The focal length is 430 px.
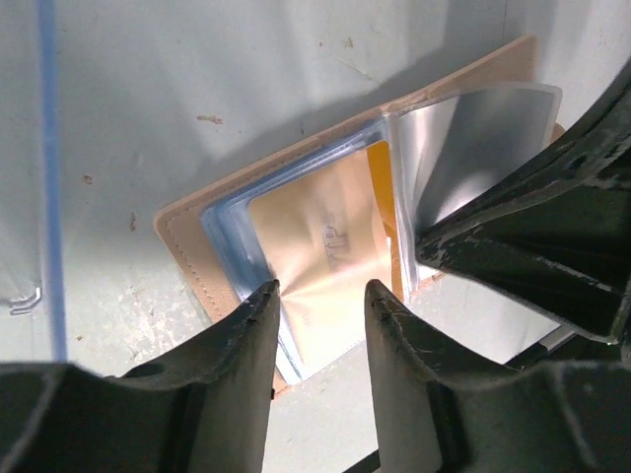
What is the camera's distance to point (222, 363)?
0.259 feet

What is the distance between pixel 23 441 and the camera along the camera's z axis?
1.23 inches

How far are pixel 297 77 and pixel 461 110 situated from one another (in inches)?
2.84

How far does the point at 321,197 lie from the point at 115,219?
6.6cm

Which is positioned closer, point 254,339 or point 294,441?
point 254,339

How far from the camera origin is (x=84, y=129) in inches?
4.19

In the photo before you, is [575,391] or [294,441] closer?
[575,391]

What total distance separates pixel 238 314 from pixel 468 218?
0.098 metres

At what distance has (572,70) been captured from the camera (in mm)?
194

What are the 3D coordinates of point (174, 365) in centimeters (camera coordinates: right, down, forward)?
(-2.6, 2.4, 7.8)

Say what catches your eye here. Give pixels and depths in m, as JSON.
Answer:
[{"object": "orange-yellow credit card", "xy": [382, 181], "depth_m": 0.157}]

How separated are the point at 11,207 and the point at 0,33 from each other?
40mm

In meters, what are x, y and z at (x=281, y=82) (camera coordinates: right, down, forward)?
(-0.010, -0.046, 0.127)

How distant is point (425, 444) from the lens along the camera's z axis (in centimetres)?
6.1

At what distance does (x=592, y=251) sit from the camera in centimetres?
14.1

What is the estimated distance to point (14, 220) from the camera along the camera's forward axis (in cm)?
10.8

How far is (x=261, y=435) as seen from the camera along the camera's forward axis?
4.54 inches

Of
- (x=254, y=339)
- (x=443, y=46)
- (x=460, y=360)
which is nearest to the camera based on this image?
(x=460, y=360)
